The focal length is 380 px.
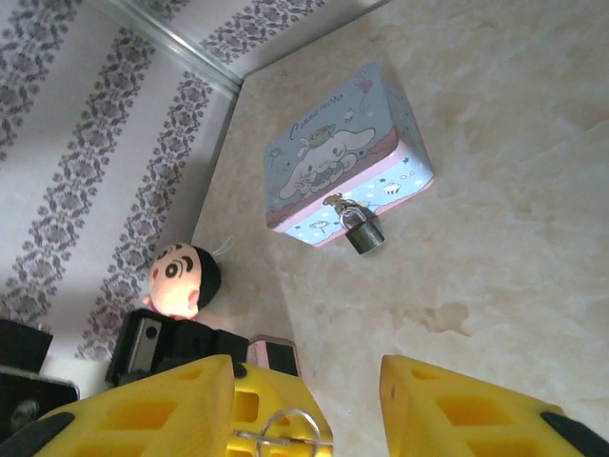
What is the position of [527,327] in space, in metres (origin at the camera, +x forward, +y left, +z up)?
(0.274, -0.165, -0.070)

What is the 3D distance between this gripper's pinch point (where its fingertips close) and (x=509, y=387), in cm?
24.2

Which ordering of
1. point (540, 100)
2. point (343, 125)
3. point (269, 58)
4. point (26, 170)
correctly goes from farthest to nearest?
point (269, 58) > point (26, 170) > point (343, 125) > point (540, 100)

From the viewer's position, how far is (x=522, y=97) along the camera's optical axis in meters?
0.34

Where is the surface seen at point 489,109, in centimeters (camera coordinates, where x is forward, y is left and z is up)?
(35.8, -17.8, 11.9)

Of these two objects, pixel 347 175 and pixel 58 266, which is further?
pixel 58 266

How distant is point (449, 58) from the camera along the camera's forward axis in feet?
1.36

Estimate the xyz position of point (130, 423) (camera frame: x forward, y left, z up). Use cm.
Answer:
(7.0, 3.3, -3.6)

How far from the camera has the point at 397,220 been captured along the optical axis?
39.0 cm

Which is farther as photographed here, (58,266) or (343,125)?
(58,266)

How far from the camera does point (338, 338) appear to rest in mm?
391

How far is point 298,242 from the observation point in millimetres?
489

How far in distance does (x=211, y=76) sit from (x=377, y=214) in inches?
22.44

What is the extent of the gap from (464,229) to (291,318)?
0.22 meters

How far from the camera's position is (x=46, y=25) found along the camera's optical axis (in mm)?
607

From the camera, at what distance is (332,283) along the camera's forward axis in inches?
16.66

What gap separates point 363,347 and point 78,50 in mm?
675

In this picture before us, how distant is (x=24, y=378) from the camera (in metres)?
0.12

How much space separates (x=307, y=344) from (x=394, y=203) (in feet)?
0.60

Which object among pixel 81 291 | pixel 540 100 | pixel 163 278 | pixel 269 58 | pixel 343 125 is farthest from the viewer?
pixel 269 58

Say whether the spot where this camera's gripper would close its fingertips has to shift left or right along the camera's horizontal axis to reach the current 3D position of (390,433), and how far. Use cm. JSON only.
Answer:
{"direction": "right", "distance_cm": 1.9}

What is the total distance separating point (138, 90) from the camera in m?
0.71

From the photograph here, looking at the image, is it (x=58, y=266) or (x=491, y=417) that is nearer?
(x=491, y=417)

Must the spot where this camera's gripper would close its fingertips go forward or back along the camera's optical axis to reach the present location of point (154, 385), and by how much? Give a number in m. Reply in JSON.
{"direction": "back", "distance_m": 0.019}

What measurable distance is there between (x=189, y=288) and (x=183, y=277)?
0.060 feet

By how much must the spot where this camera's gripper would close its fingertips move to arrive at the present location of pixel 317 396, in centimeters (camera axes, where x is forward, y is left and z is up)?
(29.1, -1.2, -13.4)

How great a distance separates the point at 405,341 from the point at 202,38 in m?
0.69
